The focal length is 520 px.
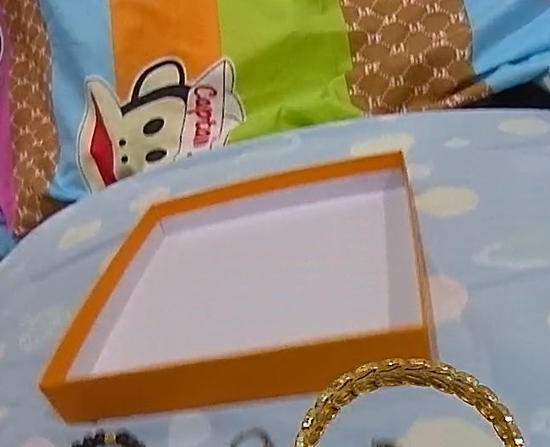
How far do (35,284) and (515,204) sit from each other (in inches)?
16.05

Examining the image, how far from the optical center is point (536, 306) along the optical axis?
23.4 centimetres

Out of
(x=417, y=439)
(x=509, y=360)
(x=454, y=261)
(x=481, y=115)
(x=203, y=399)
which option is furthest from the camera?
(x=481, y=115)

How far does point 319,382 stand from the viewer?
0.226m

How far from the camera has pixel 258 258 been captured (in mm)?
357

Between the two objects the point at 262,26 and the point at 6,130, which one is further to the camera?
the point at 6,130

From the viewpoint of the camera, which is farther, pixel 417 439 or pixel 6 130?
pixel 6 130

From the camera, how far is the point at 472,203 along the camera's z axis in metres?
0.343

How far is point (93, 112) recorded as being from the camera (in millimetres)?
623

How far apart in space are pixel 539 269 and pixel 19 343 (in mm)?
374

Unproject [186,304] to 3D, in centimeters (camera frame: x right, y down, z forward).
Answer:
(-5.8, 5.0, 33.5)

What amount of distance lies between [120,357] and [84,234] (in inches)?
9.43

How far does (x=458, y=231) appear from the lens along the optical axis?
315 mm

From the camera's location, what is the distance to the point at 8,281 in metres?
0.481

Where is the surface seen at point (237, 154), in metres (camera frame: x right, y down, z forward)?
(-0.042, -0.075, 0.563)

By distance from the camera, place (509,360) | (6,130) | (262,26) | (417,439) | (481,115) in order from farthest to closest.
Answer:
(6,130)
(262,26)
(481,115)
(509,360)
(417,439)

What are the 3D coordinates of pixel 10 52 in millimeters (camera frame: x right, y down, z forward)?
(-423, -283, 716)

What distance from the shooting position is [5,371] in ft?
1.140

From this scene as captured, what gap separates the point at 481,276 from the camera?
0.883 ft

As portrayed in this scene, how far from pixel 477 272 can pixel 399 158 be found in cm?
12.9

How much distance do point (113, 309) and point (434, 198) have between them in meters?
0.236

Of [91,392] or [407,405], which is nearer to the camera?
[407,405]

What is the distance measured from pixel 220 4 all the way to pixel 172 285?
0.397 meters
